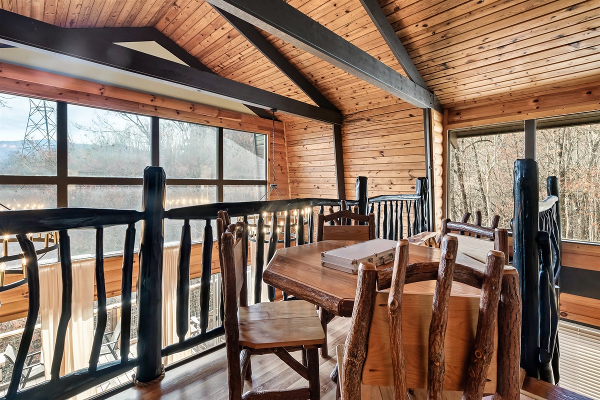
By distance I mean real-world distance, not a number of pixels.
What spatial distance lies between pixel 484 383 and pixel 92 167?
5322 mm

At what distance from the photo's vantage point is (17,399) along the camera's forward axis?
121cm

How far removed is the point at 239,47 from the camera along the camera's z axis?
15.2 feet

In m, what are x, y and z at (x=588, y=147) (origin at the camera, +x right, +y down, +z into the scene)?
(3.57, -0.65, 3.53)

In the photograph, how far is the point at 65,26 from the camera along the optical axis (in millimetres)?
3809

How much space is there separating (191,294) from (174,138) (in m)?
3.05

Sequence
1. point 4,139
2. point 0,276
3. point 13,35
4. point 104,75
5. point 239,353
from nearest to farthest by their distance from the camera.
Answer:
1. point 239,353
2. point 0,276
3. point 13,35
4. point 4,139
5. point 104,75

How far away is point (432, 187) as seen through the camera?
172 inches

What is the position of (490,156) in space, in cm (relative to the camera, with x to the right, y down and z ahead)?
(283, -64, 423)

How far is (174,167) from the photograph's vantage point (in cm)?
527

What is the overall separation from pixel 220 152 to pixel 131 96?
1.78 meters

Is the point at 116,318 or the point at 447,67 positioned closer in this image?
the point at 447,67

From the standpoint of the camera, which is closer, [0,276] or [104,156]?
[0,276]

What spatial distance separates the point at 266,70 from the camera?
5.07 metres

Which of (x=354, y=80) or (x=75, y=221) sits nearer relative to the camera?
(x=75, y=221)

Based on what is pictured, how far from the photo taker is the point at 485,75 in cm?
365

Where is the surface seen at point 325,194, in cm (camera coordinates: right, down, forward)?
(56, -12, 628)

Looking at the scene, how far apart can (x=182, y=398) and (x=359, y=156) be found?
4.63 m

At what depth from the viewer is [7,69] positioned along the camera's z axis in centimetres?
365

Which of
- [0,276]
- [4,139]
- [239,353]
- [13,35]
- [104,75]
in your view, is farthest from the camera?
[104,75]

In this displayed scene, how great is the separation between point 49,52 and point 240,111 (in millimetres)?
3741

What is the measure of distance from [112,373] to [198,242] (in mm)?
4127

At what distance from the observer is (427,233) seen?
3129 mm
